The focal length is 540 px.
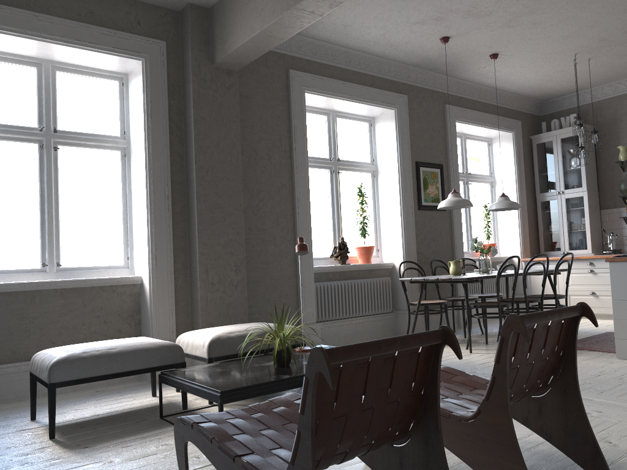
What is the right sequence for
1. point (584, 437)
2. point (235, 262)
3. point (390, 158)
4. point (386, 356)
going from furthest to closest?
point (390, 158) > point (235, 262) > point (584, 437) > point (386, 356)

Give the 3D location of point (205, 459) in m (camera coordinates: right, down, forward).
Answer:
(-0.64, 1.09, 2.64)

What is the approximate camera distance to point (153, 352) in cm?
351

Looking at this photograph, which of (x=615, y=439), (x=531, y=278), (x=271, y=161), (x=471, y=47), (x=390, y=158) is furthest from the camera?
(x=531, y=278)

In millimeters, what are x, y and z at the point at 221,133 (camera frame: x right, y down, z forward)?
(-1049, -920, 4923)

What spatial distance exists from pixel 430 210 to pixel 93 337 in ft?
13.7

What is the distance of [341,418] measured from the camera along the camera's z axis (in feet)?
5.01

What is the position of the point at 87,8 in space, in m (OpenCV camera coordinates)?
(-2.05, -1.87, 4.46)

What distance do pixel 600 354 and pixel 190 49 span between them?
453 cm

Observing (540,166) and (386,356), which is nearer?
(386,356)

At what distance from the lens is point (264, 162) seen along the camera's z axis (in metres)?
5.42

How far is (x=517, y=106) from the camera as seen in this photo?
8348mm

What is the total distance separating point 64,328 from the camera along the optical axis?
14.4ft

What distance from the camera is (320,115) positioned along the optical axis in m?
6.44

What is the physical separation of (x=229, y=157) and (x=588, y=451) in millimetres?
3765

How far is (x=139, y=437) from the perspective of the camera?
306cm

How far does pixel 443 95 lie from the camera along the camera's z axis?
7270mm

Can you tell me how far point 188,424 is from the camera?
77.2 inches

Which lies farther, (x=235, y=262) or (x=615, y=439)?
(x=235, y=262)

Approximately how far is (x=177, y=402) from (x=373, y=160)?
160 inches

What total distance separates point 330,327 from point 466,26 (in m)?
3.50

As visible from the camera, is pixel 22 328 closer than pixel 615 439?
No

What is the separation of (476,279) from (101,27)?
4.02 metres
